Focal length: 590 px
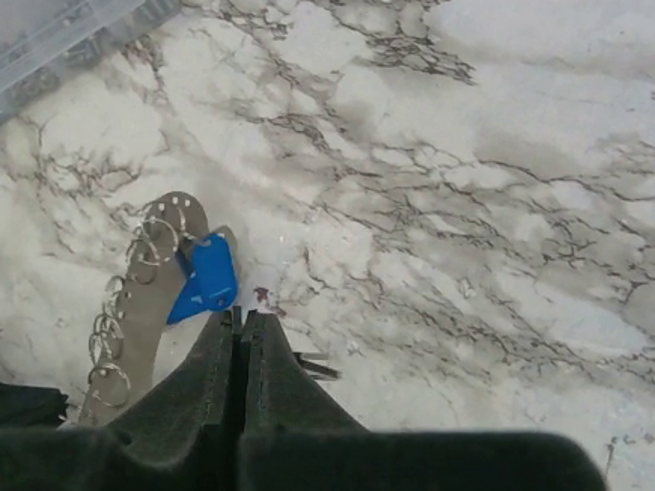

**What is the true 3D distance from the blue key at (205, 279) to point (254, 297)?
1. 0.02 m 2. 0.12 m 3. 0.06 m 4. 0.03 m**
4. 0.03 m

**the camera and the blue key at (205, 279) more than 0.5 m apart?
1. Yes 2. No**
2. No

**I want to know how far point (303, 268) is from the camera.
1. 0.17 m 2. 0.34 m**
2. 0.34 m

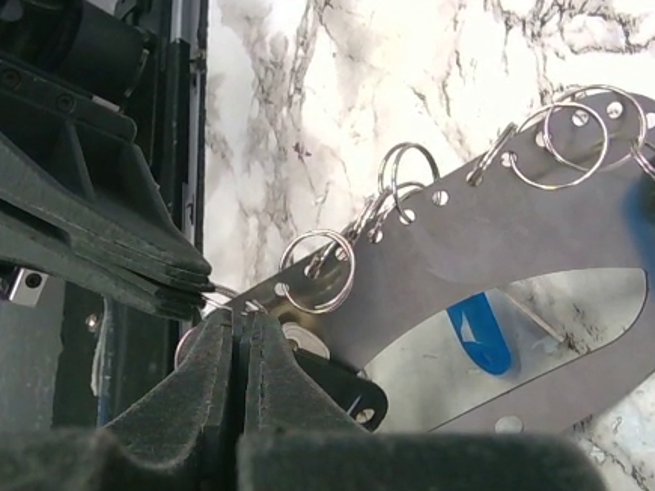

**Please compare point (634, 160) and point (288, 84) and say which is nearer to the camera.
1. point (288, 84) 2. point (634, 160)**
2. point (634, 160)

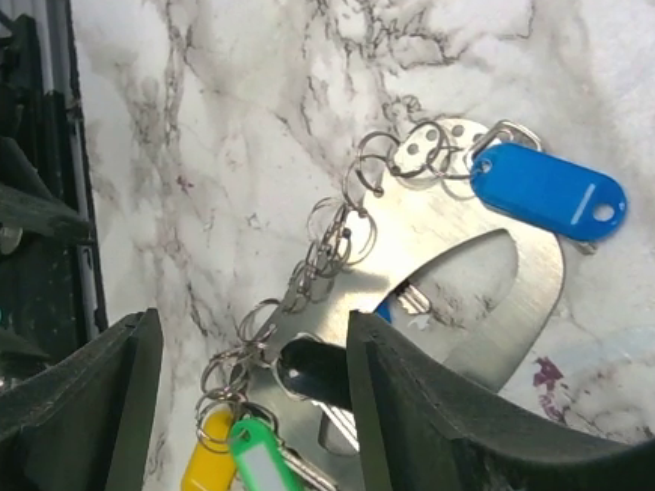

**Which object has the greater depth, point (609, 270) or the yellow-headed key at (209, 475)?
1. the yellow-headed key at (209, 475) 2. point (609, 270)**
1. the yellow-headed key at (209, 475)

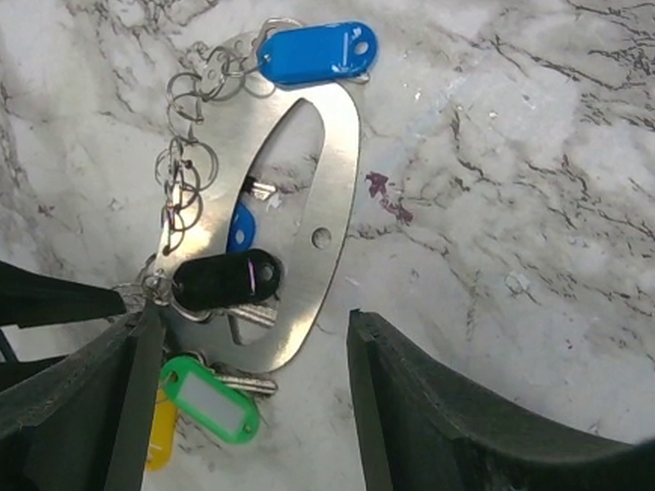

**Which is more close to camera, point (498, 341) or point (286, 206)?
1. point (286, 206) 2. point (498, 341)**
2. point (498, 341)

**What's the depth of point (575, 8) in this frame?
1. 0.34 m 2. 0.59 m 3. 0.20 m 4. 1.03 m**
3. 0.20 m

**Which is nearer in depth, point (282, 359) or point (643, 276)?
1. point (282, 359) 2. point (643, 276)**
2. point (643, 276)

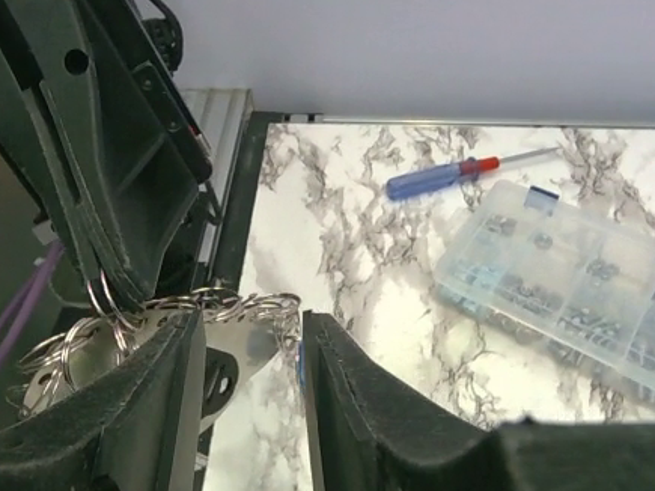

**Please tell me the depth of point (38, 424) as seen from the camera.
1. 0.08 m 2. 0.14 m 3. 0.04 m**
1. 0.08 m

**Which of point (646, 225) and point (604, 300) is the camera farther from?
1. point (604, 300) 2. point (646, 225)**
2. point (646, 225)

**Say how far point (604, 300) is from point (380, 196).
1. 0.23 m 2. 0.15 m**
1. 0.23 m

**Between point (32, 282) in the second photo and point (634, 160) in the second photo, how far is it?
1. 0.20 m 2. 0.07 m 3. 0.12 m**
1. 0.20 m

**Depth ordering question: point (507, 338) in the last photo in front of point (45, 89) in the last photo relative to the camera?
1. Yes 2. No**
2. No

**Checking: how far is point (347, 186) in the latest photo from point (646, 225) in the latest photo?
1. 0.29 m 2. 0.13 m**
1. 0.29 m

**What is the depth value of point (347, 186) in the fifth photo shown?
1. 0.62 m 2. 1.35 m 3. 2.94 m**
1. 0.62 m

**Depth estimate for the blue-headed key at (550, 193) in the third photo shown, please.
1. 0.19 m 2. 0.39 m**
1. 0.19 m

